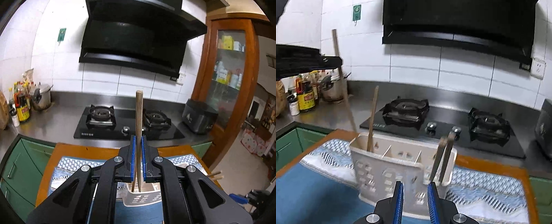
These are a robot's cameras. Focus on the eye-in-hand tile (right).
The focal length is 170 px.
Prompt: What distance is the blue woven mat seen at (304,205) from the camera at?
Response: Around 0.289 meters.

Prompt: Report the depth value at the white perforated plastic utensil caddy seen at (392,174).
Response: Roughly 0.273 meters.

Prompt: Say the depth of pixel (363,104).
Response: The camera is 1.046 meters from pixel (363,104).

